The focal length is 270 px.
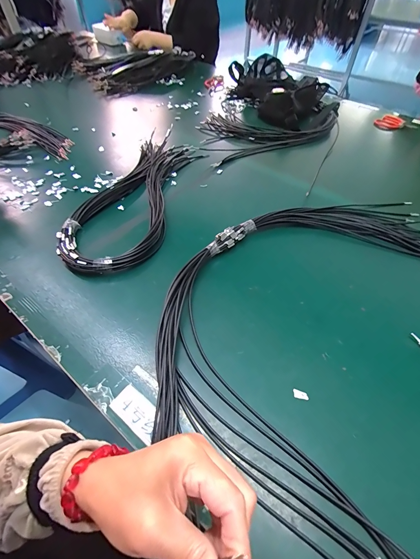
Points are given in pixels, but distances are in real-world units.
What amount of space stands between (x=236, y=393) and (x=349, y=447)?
0.135 meters

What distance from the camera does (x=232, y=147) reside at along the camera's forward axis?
0.789 meters

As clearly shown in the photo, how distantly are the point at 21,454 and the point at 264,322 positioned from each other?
1.015 feet

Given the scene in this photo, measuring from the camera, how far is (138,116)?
3.186ft

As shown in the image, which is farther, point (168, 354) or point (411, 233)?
point (411, 233)

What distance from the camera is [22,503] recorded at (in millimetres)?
214

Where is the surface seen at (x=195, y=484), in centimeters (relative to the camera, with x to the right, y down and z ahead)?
(-0.8, 12.0, 16.1)

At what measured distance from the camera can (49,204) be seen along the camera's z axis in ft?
1.980

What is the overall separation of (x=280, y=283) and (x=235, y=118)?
73.0 cm

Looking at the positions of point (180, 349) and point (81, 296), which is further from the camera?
point (81, 296)

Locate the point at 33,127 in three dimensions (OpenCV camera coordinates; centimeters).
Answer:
(-53.5, -46.3, 83.4)

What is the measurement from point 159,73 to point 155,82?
0.091 m

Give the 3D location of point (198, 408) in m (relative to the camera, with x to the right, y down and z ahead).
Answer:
(-0.013, 0.153, 0.326)

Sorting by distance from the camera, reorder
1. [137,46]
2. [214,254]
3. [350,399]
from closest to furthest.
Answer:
1. [350,399]
2. [214,254]
3. [137,46]

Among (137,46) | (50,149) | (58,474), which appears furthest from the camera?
(137,46)

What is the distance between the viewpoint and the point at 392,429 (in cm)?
32.1

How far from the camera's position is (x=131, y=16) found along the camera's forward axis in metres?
1.780

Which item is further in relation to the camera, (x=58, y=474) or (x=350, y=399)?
(x=350, y=399)

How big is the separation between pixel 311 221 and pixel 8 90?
1.578 m

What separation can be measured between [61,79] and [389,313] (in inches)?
66.81

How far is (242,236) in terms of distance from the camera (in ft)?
1.672

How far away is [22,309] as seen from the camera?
1.380ft

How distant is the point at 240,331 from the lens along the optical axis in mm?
397
